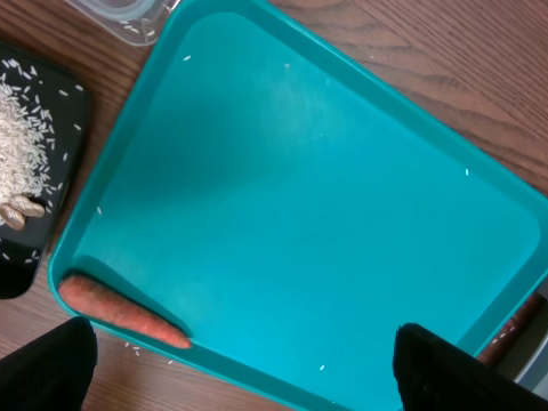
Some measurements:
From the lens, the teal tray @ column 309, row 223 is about 13.0 inches away.
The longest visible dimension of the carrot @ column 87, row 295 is 5.1 inches.
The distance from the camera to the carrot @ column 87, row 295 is 12.1 inches.
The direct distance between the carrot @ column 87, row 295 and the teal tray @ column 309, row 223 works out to 7.8 inches.
